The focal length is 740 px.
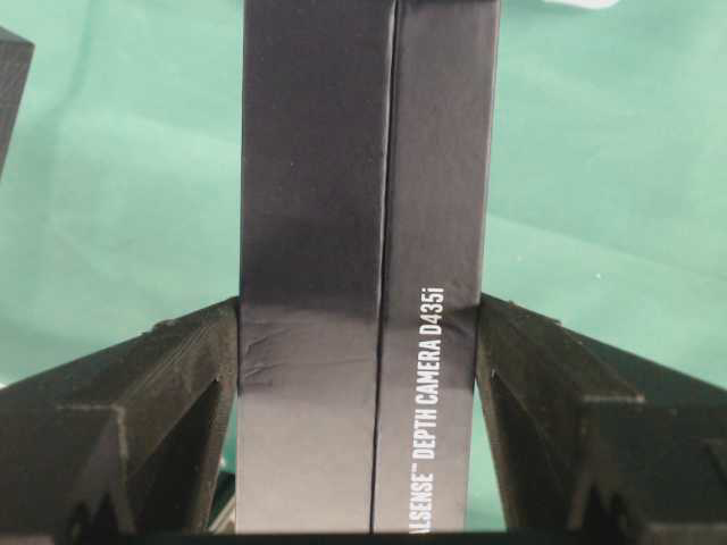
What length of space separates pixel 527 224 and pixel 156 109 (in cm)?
25.6

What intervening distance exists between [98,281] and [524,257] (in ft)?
0.97

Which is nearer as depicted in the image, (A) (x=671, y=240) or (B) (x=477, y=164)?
(B) (x=477, y=164)

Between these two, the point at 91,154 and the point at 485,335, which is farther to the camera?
the point at 91,154

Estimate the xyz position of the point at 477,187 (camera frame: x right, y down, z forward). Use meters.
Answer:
(0.023, -0.019, 0.143)

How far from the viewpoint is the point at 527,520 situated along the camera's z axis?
4.92 inches

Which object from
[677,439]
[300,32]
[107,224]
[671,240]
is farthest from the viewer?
[107,224]

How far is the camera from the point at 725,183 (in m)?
0.44

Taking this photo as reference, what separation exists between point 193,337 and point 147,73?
0.40 metres

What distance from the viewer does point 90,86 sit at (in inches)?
19.46

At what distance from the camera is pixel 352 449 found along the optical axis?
6.04 inches

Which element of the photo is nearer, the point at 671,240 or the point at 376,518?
the point at 376,518

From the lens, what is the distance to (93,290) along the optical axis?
527mm

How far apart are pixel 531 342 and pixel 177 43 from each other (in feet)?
1.38

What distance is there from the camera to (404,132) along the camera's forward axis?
0.14 m

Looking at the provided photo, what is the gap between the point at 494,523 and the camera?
511mm

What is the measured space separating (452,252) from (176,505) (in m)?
0.07

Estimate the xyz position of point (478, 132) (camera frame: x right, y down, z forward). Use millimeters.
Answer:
(23, -29, 142)

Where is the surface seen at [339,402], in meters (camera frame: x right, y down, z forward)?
(-0.004, 0.024, 0.151)

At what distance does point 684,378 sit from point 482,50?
7.0 centimetres

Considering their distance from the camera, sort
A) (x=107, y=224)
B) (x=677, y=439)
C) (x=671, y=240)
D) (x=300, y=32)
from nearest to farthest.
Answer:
(x=677, y=439), (x=300, y=32), (x=671, y=240), (x=107, y=224)

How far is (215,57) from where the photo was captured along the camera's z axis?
479 mm

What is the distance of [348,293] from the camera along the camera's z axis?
0.479ft
